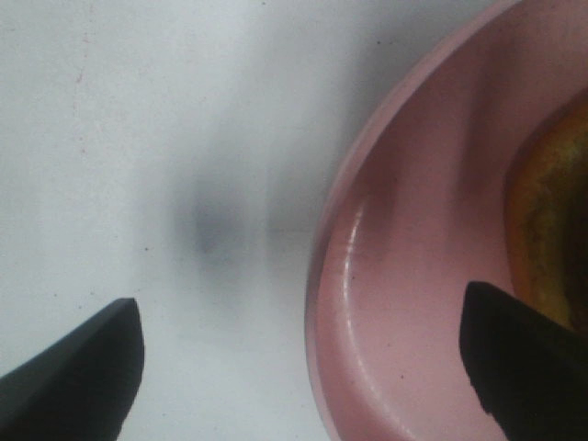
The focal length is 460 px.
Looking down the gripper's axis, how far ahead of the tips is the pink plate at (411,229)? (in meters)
0.041 m.
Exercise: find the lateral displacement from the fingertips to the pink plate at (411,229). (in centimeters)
4.0 cm to the right.
